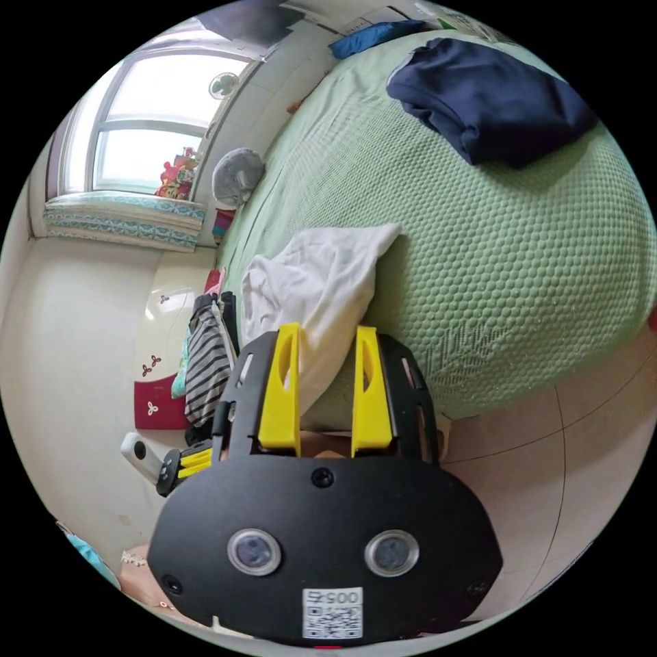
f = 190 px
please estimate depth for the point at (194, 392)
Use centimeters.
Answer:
59.6 centimeters.
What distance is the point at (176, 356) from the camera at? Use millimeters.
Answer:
1288 millimeters.
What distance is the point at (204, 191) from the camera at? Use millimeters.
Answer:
1209 millimeters.
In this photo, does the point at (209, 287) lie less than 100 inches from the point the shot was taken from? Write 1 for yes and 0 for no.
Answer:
1
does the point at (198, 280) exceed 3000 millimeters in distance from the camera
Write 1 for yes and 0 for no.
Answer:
0
